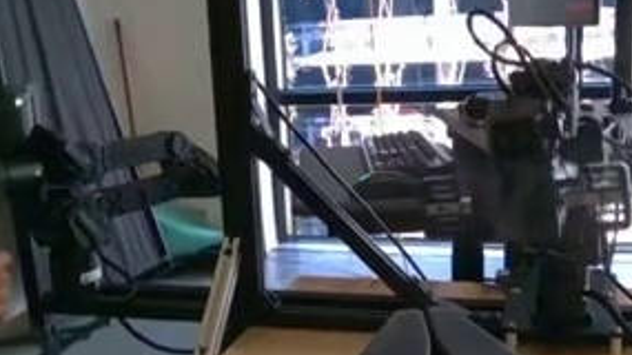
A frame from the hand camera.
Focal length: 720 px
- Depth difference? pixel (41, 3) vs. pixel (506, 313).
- 225.2 cm
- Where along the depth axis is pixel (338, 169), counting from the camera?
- 133.5 cm
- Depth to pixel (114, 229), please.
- 102.0 cm
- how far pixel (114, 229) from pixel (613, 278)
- 65.8 cm
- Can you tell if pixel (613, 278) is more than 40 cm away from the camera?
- yes
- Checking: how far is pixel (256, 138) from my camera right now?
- 80.3 cm
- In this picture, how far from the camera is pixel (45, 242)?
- 91.3 cm
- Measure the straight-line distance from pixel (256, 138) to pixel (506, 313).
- 33.6 cm
